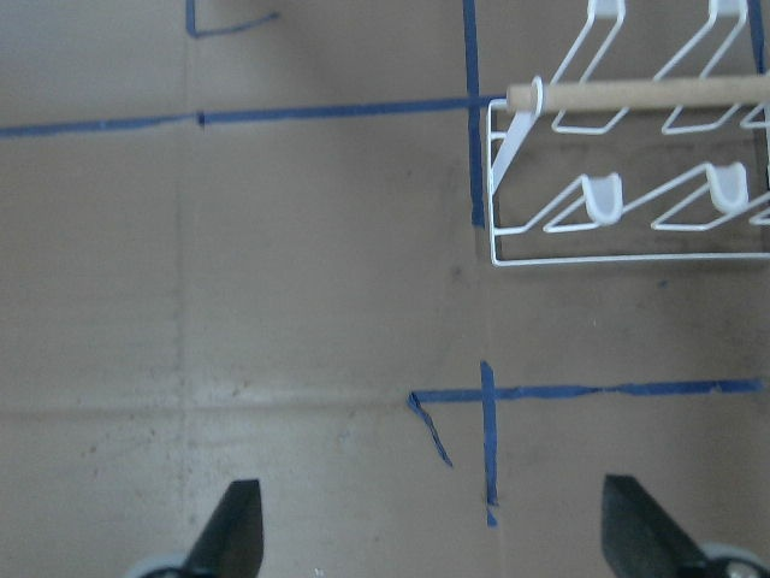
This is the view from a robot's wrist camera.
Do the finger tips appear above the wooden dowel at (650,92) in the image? No.
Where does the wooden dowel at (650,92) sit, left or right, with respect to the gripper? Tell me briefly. From what I can see, right.
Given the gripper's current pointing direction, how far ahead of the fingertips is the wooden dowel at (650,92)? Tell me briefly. 145 mm ahead.
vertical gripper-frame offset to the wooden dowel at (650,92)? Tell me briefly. Around 144 mm up, I think.
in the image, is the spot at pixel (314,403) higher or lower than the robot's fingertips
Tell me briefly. The spot at pixel (314,403) is higher in the image.
